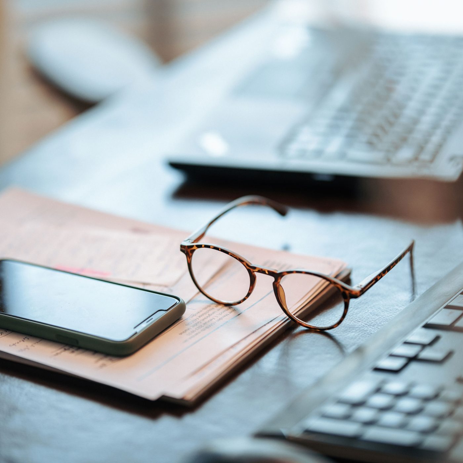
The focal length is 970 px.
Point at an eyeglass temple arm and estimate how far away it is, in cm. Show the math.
Location: (232, 206)
Edges: (185, 240), (282, 204)
Span in pixels = sqrt((282 - 185)**2 + (240 - 204)**2) = 103 px
Actual span ~ 8.5 cm
Depth = focal length * actual span / span in pixels = 970 * 8.5 / 103 = 80.0 cm
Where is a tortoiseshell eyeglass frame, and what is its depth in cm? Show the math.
Location: (278, 275)
Edges: (184, 240), (413, 294)
Span in pixels = sqrt((413 - 184)**2 + (294 - 240)**2) = 235 px
Actual span ~ 16.3 cm
Depth = focal length * actual span / span in pixels = 970 * 16.3 / 235 = 67.3 cm
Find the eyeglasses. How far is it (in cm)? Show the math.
Location: (287, 284)
Edges: (180, 249), (413, 279)
Span in pixels = sqrt((413 - 180)**2 + (279 - 249)**2) = 235 px
Actual span ~ 16.7 cm
Depth = focal length * actual span / span in pixels = 970 * 16.7 / 235 = 68.9 cm
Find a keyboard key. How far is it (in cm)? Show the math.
Location: (392, 436)
Edges: (364, 433), (422, 440)
Span in pixels = sqrt((422 - 364)**2 + (440 - 433)**2) = 58 px
Actual span ~ 3.1 cm
Depth = focal length * actual span / span in pixels = 970 * 3.1 / 58 = 51.8 cm
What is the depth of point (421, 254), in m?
0.742
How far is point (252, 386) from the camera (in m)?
0.598
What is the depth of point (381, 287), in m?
0.695
